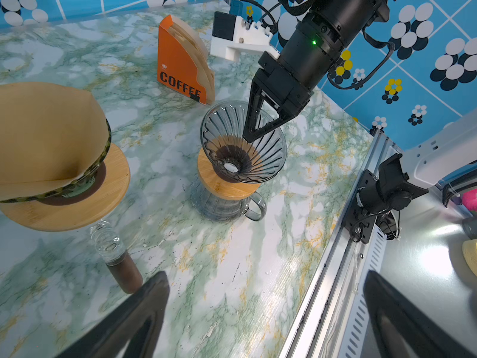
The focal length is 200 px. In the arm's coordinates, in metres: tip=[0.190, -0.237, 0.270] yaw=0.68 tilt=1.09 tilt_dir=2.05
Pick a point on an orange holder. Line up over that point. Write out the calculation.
Orange holder: at (177, 62)
Where the gripper would land: (199, 299)
Offset right in the image ≈ -0.115 m
Offset up in the image ≈ 0.372 m
Image right, in the arm's axes = (cos(yaw), sin(yaw)) = (cos(0.68), sin(0.68)) = (0.778, 0.629)
Image up, in the arm's axes = (-sin(yaw), cos(yaw)) = (-0.629, 0.778)
Move = offset right × image right + offset up × image up = -0.115 × (0.778, 0.629) + 0.372 × (-0.629, 0.778) = (-0.323, 0.217) m
Target = tip + move = (0.190, -0.237) + (-0.323, 0.217) = (-0.133, -0.020) m
Length of the move = √((-0.323)² + 0.217²) = 0.389 m
Already lined up (within 0.02 m)? 0.389 ≥ 0.02, so no
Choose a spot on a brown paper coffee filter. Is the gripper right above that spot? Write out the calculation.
Brown paper coffee filter: at (28, 133)
Where the gripper would land: (199, 299)
Offset right in the image ≈ -0.178 m
Offset up in the image ≈ 0.107 m
Image right, in the arm's axes = (cos(yaw), sin(yaw)) = (cos(0.68), sin(0.68)) = (0.778, 0.629)
Image up, in the arm's axes = (-sin(yaw), cos(yaw)) = (-0.629, 0.778)
Move = offset right × image right + offset up × image up = -0.178 × (0.778, 0.629) + 0.107 × (-0.629, 0.778) = (-0.206, -0.029) m
Target = tip + move = (0.190, -0.237) + (-0.206, -0.029) = (-0.016, -0.266) m
Length of the move = √((-0.206)² + (-0.029)²) = 0.208 m
Lined up (within 0.02 m)? 0.208 ≥ 0.02, so no
